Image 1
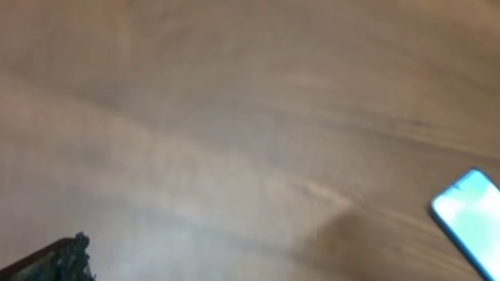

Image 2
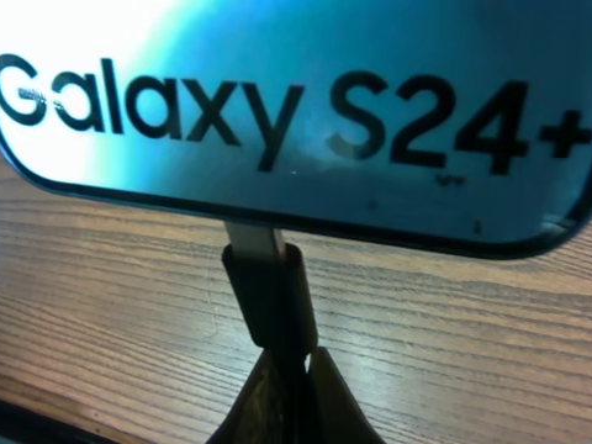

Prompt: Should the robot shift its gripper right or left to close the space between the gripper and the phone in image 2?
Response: right

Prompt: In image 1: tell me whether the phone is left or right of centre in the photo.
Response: right

